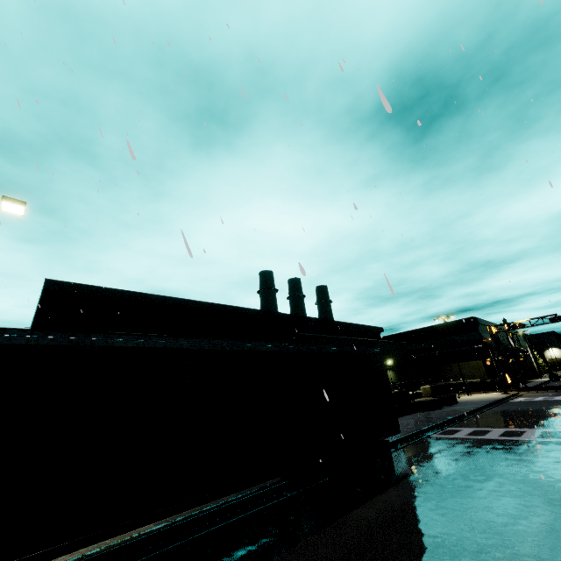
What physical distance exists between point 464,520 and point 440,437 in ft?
31.3

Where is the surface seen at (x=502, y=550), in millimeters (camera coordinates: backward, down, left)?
(-4789, 4617, -3794)

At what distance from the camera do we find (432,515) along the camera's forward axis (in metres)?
6.25

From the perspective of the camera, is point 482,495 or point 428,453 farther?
point 428,453

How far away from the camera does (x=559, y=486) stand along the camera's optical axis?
7055 millimetres

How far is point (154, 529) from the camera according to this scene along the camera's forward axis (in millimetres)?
6309

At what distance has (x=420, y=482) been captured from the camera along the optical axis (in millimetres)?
8312

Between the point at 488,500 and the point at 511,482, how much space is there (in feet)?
5.22

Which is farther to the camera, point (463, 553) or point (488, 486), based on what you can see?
point (488, 486)

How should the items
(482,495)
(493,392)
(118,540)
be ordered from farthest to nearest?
(493,392), (482,495), (118,540)

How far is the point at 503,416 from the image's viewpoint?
18.4 metres

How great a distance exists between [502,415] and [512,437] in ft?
27.6

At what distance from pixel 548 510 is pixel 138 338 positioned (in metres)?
9.14

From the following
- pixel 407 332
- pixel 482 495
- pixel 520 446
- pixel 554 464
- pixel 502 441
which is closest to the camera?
pixel 482 495

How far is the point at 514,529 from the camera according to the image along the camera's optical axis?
5.38m

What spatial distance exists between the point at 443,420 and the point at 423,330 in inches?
1412

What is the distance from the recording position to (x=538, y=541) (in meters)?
4.95

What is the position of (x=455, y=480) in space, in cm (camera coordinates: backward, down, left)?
(-817, 584, -509)

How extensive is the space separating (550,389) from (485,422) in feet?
73.8

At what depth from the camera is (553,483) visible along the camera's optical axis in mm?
7297

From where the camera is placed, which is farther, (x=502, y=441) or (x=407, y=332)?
(x=407, y=332)

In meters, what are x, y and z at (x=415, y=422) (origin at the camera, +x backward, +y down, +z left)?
(-18.11, 9.14, -8.74)

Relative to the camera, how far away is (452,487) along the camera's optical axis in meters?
7.68
